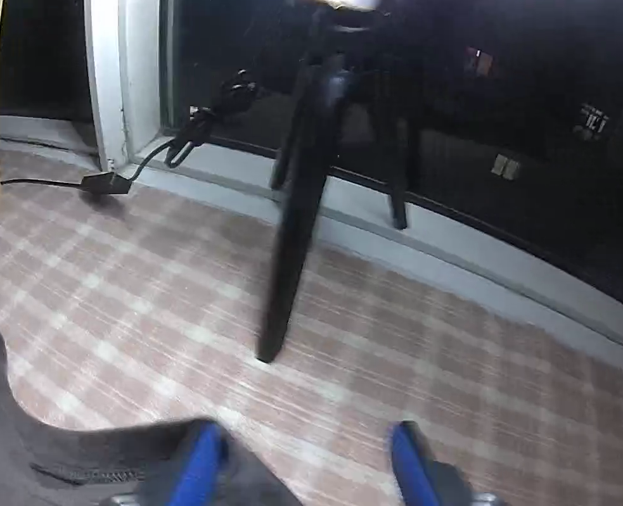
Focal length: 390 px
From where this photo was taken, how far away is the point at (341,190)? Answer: about 349 mm
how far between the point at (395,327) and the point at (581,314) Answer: about 195 mm
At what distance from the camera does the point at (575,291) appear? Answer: about 306 mm
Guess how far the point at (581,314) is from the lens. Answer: about 295 mm
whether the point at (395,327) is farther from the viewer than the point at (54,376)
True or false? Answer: true
